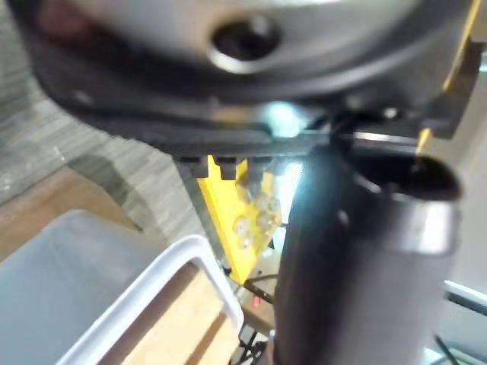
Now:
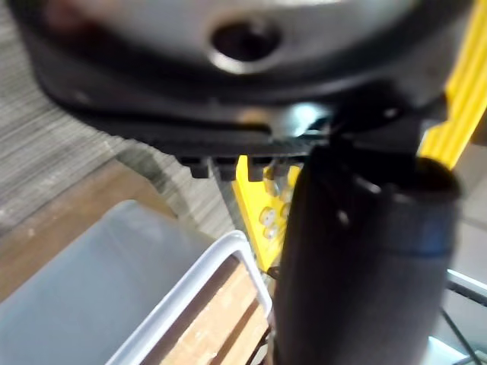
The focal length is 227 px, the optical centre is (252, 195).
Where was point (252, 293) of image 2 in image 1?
[217, 305]
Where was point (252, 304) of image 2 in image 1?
[217, 318]
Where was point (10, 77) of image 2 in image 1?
out of view
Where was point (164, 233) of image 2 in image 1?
[112, 242]
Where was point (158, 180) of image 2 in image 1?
[118, 190]
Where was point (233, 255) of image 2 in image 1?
[190, 262]
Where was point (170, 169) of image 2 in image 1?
[133, 178]
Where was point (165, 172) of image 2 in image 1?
[127, 181]
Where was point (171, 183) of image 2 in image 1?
[135, 193]
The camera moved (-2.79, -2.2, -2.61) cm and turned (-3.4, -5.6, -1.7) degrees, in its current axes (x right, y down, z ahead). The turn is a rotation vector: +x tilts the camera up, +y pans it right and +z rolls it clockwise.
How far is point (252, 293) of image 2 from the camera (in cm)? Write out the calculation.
Same point in image 1: (217, 305)
Lens distortion: small
Without the rotation = (217, 305) rotated by (3.4, 5.6, 1.7) degrees = (237, 287)
Shift in x = 237 - 252 = -15 px
Pixels from centre = 237 - 252 = -15 px
Depth = (focal length * move right - pixels from centre * move ahead) / shift = (227 * (-2.79) - (-15) * (-2.61)) / (-15) = (-633.33 - 39.15) / (-15) = -672.48 / (-15) = 44.8 cm
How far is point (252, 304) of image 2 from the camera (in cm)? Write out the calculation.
Same point in image 1: (217, 318)
Lens distortion: small
Without the rotation = (217, 318) rotated by (3.4, 5.6, 1.7) degrees = (237, 299)
Shift in x = 237 - 252 = -15 px
Pixels from centre = 237 - 252 = -15 px
Depth = (focal length * move right - pixels from centre * move ahead) / shift = (227 * (-2.79) - (-15) * (-2.61)) / (-15) = (-633.33 - 39.15) / (-15) = -672.48 / (-15) = 44.8 cm
